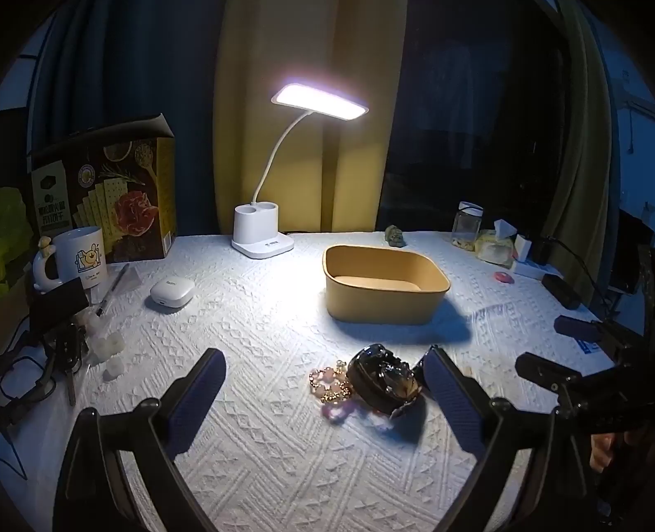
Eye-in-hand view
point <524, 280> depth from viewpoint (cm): 46.7
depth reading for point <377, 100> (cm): 42.3
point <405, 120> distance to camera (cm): 58.3
